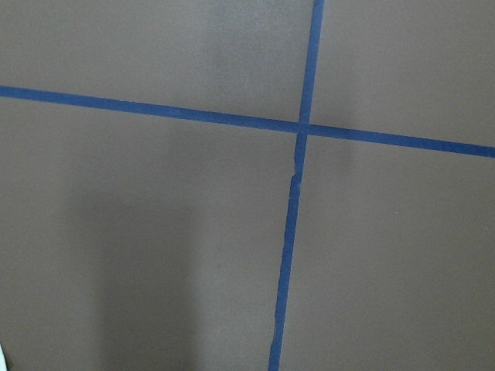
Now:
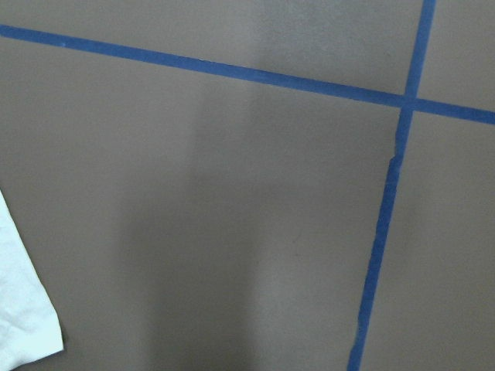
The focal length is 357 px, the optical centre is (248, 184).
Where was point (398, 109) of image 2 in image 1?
[295, 134]
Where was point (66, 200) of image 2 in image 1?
[5, 233]
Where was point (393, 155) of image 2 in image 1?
[293, 173]
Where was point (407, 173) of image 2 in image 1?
[306, 188]
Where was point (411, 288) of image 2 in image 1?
[318, 285]
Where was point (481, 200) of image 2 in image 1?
[368, 206]
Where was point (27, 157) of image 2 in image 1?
out of view
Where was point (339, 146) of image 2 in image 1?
[248, 168]
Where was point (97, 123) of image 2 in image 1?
[30, 161]
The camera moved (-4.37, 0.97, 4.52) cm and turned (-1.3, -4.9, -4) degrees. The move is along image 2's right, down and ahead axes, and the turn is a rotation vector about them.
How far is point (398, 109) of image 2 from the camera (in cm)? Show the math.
Same point in image 1: (295, 134)
Lens distortion: small
Without the rotation = (295, 134) rotated by (1.3, 4.9, 4) degrees = (330, 129)
Shift in x = 330 − 398 = -68 px
Pixels from centre = 330 − 248 = 82 px
Depth = (focal length × move right − pixels from centre × move ahead) / shift = (357 × (-4.37) − 82 × 4.52) / (-68) = (-1560.09 − 370.64) / (-68) = -1930.73 / (-68) = 28.4 cm
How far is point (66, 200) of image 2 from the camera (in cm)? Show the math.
Same point in image 1: (5, 233)
Lens distortion: small
Without the rotation = (5, 233) rotated by (1.3, 4.9, 4) degrees = (45, 207)
Shift in x = 45 − 66 = -21 px
Pixels from centre = 45 − 248 = -203 px
Depth = (focal length × move right − pixels from centre × move ahead) / shift = (357 × (-4.37) − (-203) × 4.52) / (-21) = (-1560.09 − (-917.56)) / (-21) = -642.53 / (-21) = 30.6 cm
